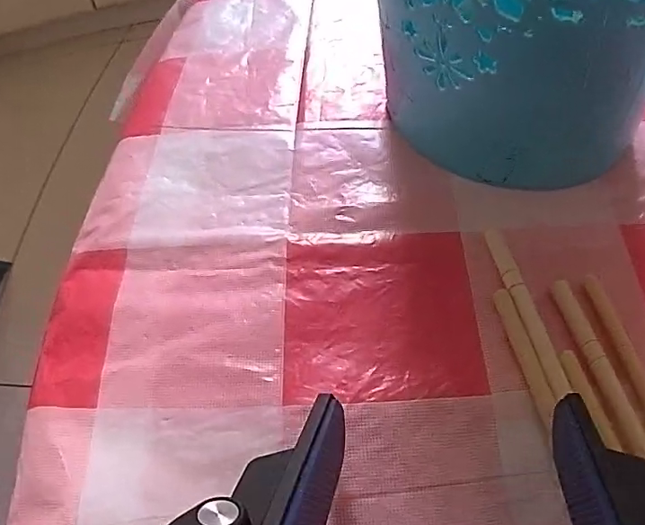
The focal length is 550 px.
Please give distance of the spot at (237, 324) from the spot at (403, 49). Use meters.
0.098 m
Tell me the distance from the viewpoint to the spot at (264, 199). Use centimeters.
18.8 cm
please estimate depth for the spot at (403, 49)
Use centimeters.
16.6 cm
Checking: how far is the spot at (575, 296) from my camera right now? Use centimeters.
15.4 cm
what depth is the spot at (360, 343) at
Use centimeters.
15.2 cm
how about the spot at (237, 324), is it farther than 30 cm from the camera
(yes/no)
no
